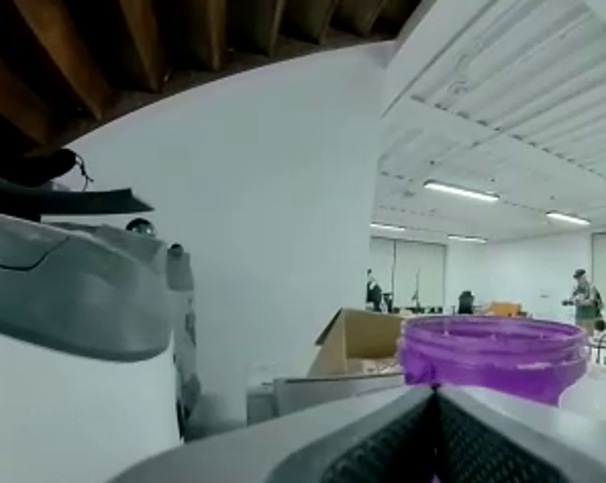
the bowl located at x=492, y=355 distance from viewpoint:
0.162 metres
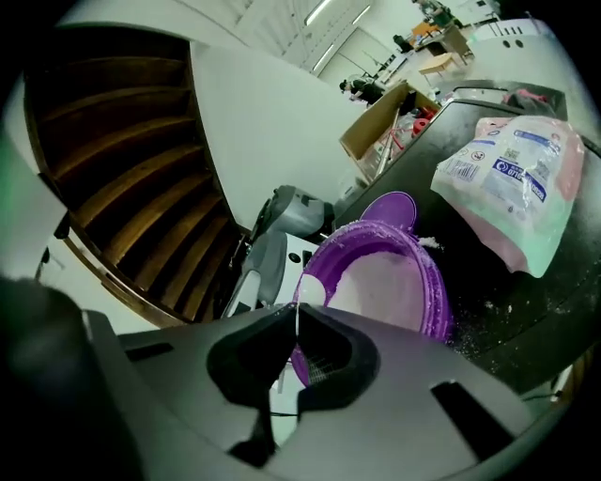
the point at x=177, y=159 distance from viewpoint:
0.807 metres
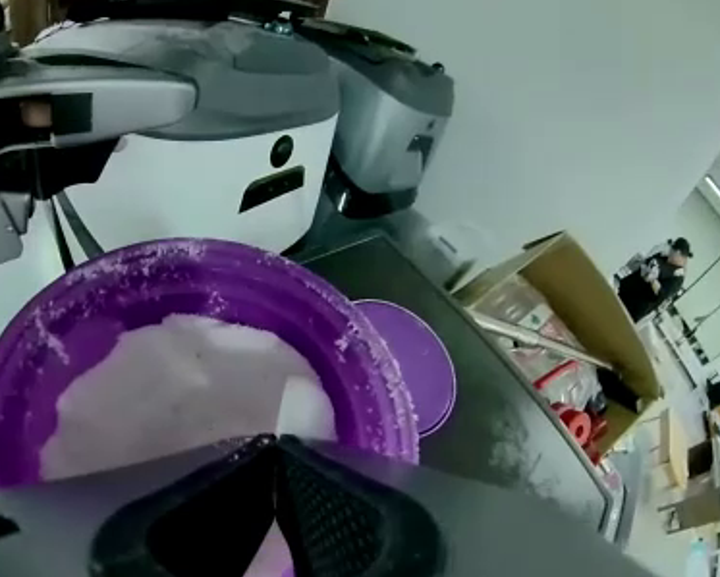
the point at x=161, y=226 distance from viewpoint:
0.329 metres
